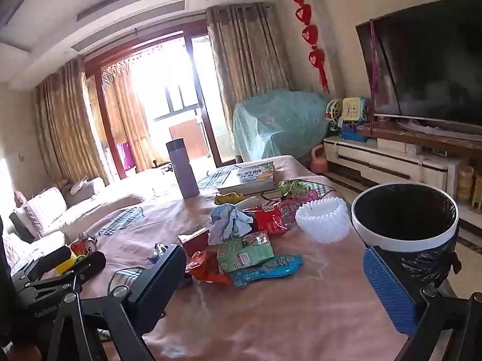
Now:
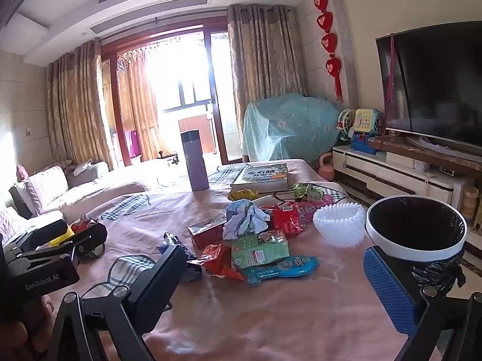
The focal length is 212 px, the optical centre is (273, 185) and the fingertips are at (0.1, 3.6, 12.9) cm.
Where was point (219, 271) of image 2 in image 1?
[206, 278]
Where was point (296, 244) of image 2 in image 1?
[281, 244]
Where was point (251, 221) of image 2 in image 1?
[234, 224]
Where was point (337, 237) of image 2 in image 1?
[320, 233]
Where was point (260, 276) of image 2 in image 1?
[246, 279]
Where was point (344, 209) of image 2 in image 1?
[325, 204]
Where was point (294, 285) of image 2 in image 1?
[279, 285]
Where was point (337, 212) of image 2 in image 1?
[318, 208]
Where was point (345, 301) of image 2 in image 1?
[330, 299]
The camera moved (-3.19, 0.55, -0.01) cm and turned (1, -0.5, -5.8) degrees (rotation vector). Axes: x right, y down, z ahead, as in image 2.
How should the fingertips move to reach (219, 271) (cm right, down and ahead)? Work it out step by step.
Same point in image 1: (206, 278)
Lens distortion: too large to triangulate
Depth by eye ≈ 25.7 cm
Right of the camera ≈ -7.2 cm
Down from the camera ≈ 11.4 cm
Offset = (right, down, depth) - fingertips = (-7.2, 11.4, 25.7) - (0.1, 3.6, 12.9) = (-7.3, 7.8, 12.8) cm
Between the fingers? no
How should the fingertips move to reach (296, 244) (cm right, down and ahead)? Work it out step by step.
Same point in image 1: (281, 244)
Lens distortion: small
Without the rotation = (281, 244) rotated by (-1, 0.5, 5.8) degrees = (277, 249)
Shift in x = 277 - 296 = -19 px
Pixels from centre = 277 - 273 = 4 px
Depth = (focal length × move right - pixels from centre × move ahead) / shift = (212 × (-3.19) - 4 × (-0.01)) / (-19) = (-676.28 - (-0.04)) / (-19) = -676.24 / (-19) = 35.6 cm
Right of the camera ≈ 4.0 cm
Down from the camera ≈ 10.3 cm
Offset = (right, down, depth) - fingertips = (4.0, 10.3, 35.6) - (0.1, 3.6, 12.9) = (3.9, 6.7, 22.7) cm
Between the fingers? no
